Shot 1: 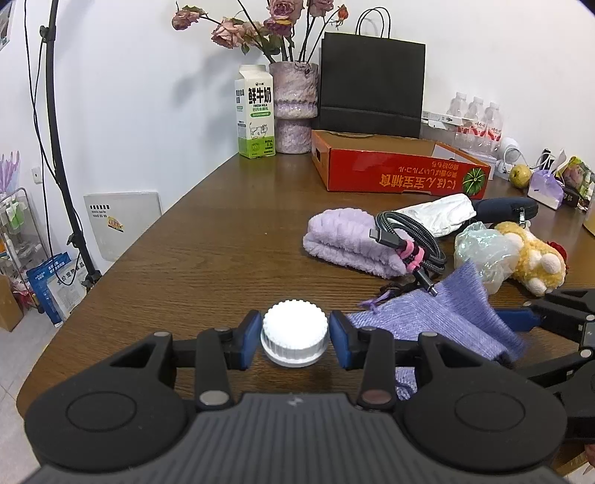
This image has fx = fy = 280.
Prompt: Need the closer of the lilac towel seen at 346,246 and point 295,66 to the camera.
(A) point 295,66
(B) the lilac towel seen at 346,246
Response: (B)

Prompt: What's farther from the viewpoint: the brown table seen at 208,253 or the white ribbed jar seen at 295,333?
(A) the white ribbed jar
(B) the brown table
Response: (B)

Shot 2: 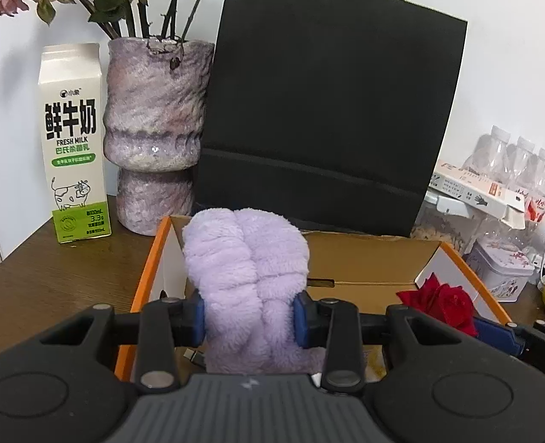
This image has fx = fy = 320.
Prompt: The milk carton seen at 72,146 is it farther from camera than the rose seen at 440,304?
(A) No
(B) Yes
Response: (B)

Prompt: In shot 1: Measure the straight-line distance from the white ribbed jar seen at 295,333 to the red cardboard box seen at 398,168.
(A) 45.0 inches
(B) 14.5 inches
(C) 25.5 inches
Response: (B)

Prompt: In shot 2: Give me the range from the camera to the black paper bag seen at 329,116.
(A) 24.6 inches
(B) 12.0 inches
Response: (B)

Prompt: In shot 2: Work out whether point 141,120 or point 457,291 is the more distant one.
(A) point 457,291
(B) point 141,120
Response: (B)

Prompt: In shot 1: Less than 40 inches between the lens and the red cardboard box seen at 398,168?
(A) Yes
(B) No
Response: (A)

